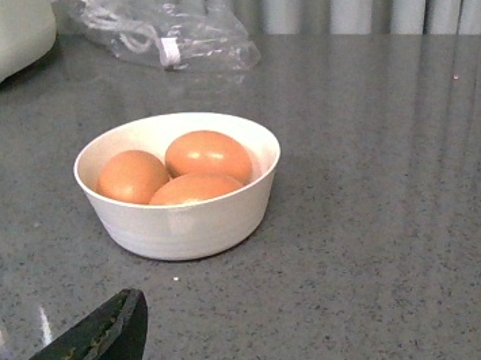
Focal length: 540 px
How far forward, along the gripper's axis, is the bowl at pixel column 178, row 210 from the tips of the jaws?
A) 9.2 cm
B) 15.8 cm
B
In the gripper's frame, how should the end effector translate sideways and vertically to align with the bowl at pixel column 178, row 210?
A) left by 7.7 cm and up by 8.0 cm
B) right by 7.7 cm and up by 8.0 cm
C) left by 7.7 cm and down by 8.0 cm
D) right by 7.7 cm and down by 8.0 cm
C
